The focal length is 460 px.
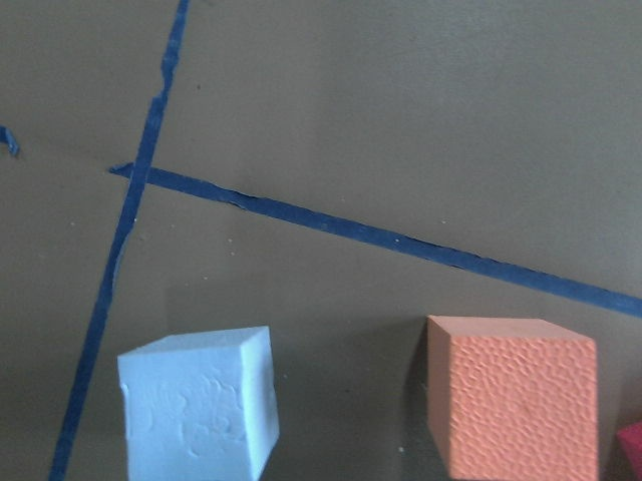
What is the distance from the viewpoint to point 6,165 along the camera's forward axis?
28.3 centimetres

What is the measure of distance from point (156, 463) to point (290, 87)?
205mm

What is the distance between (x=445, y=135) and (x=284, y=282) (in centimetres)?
12.2

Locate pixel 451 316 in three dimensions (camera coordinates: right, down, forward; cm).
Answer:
(7.1, 4.2, 25.5)

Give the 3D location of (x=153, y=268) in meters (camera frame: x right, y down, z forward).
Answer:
(-0.099, 0.017, 0.272)

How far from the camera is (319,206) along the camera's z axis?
26.4cm

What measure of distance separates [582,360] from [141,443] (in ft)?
0.630

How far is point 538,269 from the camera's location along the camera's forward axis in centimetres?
25.2

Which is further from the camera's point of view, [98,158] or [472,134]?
[98,158]

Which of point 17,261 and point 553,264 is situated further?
point 17,261

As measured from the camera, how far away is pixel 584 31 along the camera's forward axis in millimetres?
253

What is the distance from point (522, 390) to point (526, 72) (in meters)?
0.170

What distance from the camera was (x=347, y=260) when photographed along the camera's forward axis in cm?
26.2

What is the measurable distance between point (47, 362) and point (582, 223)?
316 millimetres

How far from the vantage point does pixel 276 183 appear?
0.876ft

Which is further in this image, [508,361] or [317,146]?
[317,146]

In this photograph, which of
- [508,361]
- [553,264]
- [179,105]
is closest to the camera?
[508,361]

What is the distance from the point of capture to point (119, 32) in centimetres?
27.9

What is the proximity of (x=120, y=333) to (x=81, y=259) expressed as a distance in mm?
50

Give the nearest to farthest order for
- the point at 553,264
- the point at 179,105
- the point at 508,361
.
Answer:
1. the point at 508,361
2. the point at 553,264
3. the point at 179,105

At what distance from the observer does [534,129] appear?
10.01 inches

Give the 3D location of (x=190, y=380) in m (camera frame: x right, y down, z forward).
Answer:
(-0.058, 0.063, 0.205)

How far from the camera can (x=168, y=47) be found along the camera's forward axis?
0.904 ft
